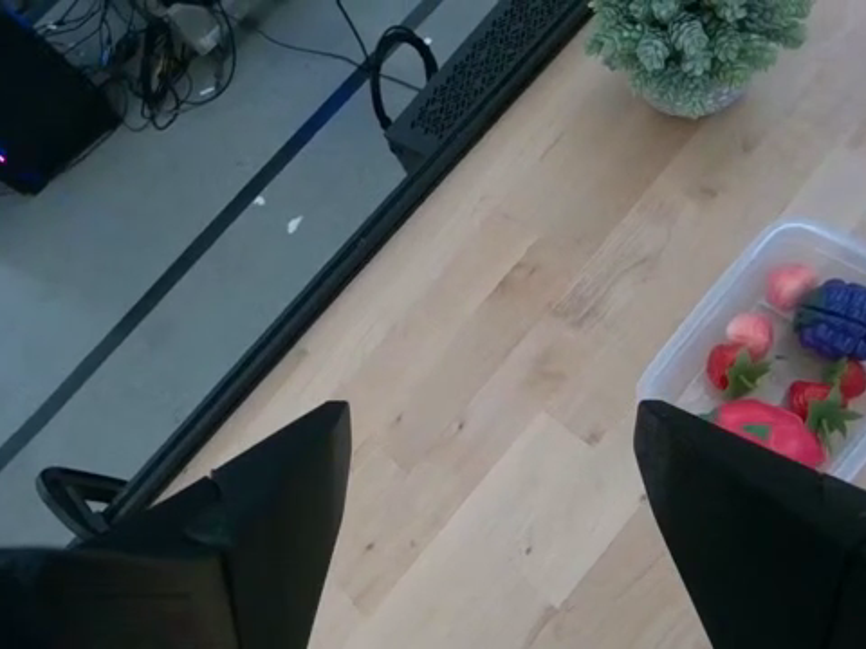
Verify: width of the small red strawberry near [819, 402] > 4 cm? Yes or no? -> No
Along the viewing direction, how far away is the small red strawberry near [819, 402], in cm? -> The camera is separated from the small red strawberry near [819, 402] by 34.8 cm.
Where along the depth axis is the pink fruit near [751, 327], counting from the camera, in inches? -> The distance from the camera to the pink fruit near [751, 327] is 15.1 in.
